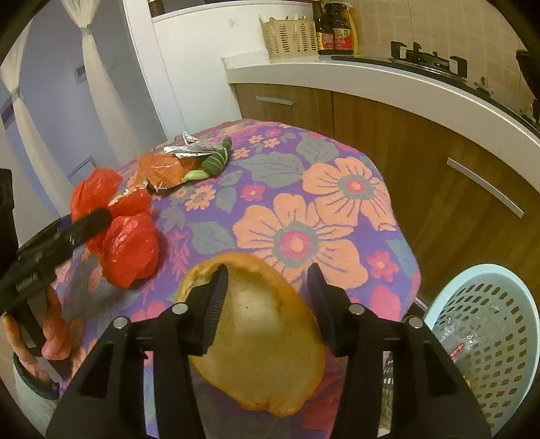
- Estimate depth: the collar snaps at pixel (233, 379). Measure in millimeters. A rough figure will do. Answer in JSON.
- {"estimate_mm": null}
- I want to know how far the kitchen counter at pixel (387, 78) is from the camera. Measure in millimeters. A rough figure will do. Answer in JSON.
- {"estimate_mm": 199}
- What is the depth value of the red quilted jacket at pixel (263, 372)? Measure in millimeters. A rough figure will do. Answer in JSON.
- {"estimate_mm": null}
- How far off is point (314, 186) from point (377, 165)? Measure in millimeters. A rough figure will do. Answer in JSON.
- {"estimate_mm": 194}
